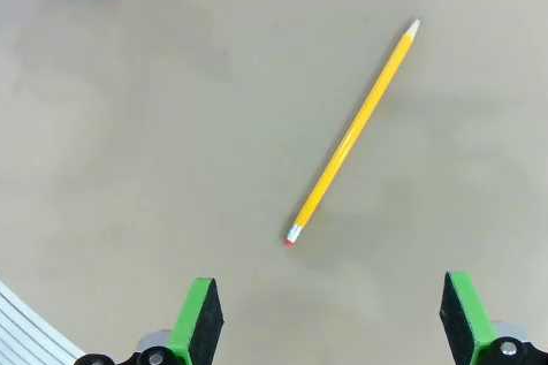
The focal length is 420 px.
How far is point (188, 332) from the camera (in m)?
0.107
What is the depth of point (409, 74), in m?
0.279
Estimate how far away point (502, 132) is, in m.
0.285
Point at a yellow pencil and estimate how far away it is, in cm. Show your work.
Position in the image: (405, 44)
Edges: (287, 245), (418, 21)
Apparent size = sqrt((418 - 287)^2 + (245 - 21)^2) = 259 px
True size ≈ 18.2 cm
Depth = focal length * true size / apparent size = 420 * 18.2 / 259 = 29.5 cm
